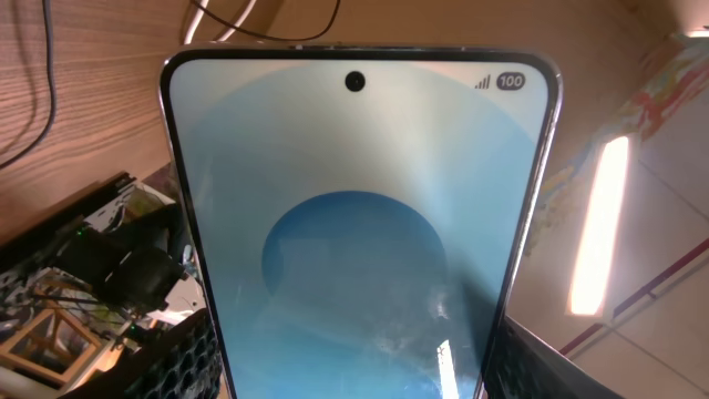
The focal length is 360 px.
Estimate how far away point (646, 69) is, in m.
0.813
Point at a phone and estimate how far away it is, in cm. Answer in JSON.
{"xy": [360, 153], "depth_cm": 6.8}
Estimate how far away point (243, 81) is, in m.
0.063
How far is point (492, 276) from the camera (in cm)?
7.8
